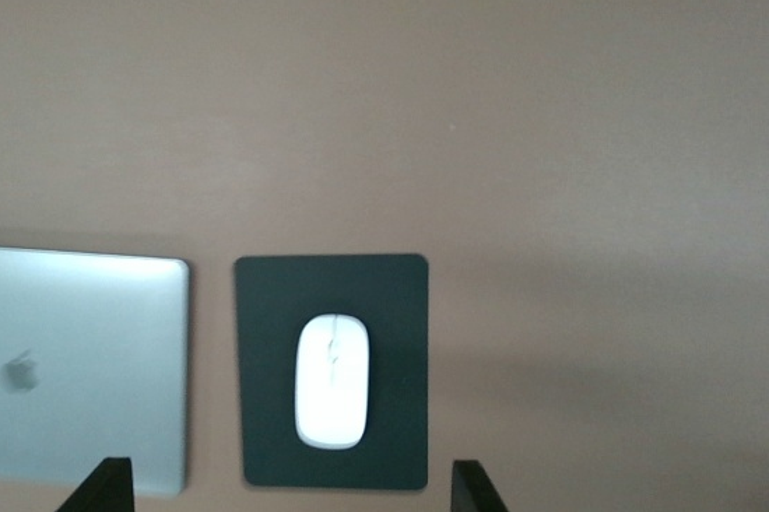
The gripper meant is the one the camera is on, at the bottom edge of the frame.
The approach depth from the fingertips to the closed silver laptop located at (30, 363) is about 31.0 centimetres.
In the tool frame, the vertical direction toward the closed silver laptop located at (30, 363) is down.
